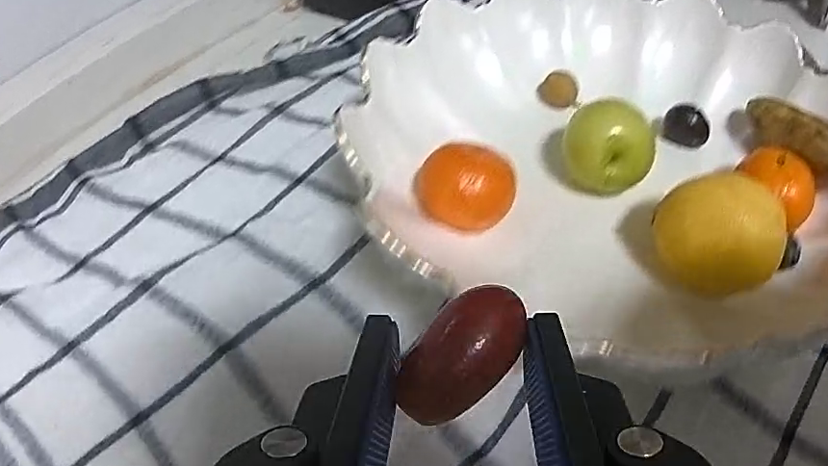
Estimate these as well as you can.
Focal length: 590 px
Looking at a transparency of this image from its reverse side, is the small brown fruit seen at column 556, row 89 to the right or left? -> left
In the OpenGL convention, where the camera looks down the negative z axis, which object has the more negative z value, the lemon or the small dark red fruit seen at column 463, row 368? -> the lemon
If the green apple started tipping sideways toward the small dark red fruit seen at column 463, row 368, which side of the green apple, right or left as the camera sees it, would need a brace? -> left
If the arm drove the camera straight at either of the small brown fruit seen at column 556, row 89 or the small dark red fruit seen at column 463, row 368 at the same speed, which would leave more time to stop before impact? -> the small brown fruit
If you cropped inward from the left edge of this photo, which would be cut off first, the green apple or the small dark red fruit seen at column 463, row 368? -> the small dark red fruit
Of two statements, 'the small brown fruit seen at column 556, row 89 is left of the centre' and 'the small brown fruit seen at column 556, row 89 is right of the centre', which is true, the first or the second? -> the second
